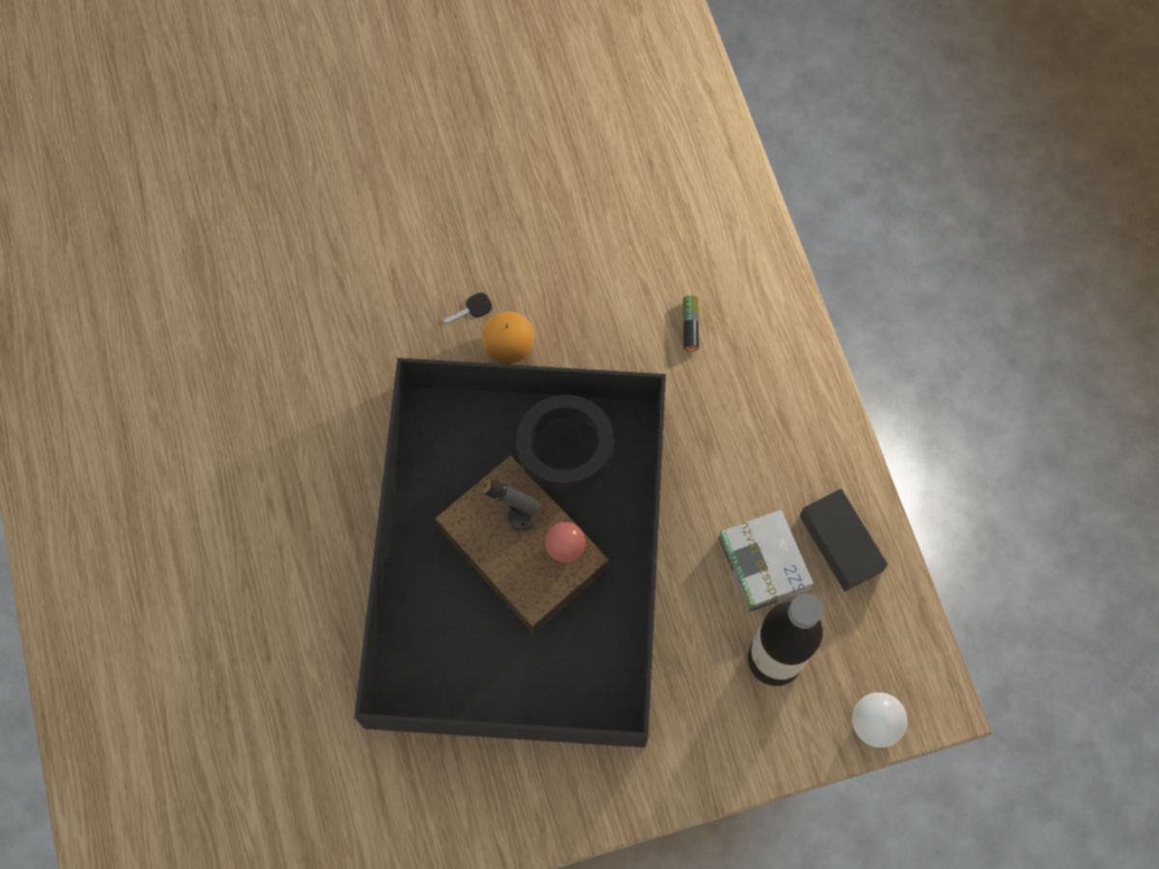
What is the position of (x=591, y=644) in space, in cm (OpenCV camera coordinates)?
(1.3, 22.8, 156.0)

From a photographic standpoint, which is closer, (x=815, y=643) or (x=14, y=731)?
(x=815, y=643)

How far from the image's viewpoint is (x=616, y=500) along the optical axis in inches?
63.65

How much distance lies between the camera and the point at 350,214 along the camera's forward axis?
174.7 cm

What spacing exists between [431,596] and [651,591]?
9.83 inches

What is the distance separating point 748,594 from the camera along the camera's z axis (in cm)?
155.3

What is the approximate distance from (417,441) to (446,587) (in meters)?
0.176

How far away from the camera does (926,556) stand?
2455 millimetres

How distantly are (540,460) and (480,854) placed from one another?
0.436m

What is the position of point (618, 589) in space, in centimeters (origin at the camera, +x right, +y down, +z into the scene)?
(4.3, 17.1, 158.1)

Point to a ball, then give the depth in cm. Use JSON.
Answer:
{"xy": [565, 542], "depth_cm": 151.5}

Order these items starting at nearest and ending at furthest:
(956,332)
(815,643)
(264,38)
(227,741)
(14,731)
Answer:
(815,643), (227,741), (264,38), (14,731), (956,332)

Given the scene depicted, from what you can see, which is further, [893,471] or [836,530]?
[893,471]

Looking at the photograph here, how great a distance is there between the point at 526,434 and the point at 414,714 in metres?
0.325

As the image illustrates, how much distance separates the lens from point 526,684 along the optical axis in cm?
154.5

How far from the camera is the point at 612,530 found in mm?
1605

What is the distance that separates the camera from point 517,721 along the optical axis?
153.0cm

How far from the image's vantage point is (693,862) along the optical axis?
7.480ft
